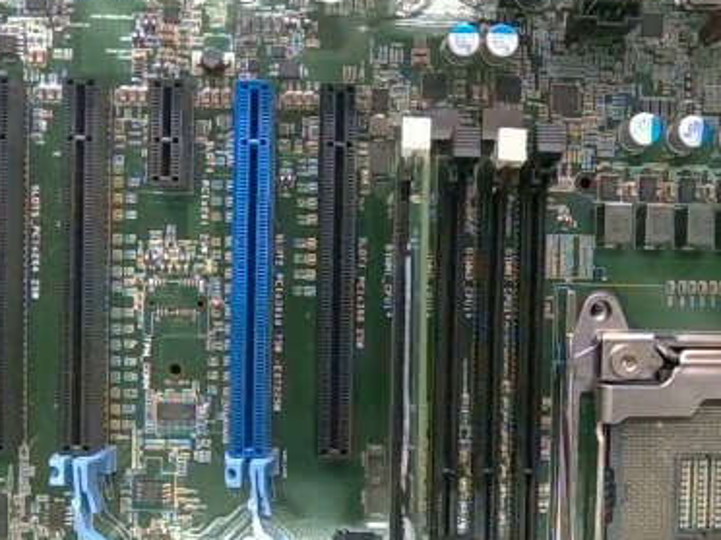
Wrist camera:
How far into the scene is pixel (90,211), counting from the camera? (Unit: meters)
Depth: 0.186 meters.
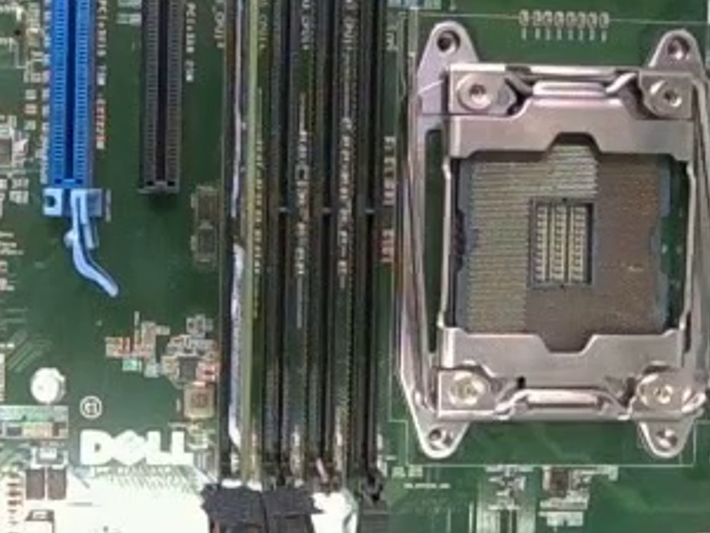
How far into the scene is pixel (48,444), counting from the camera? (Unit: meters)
Depth: 0.214 meters.
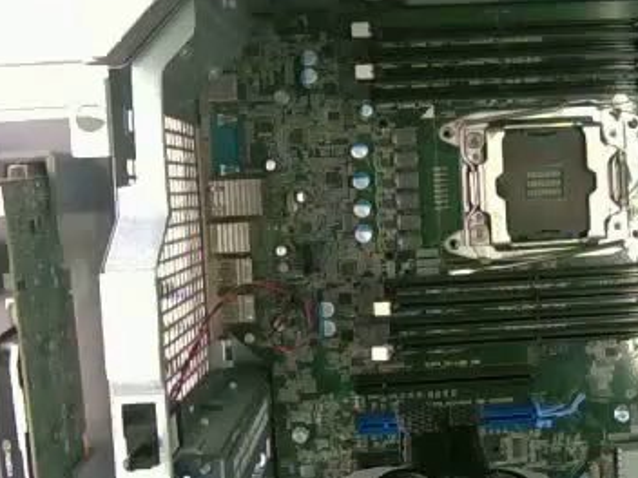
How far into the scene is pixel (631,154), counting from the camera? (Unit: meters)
Depth: 0.341 meters.
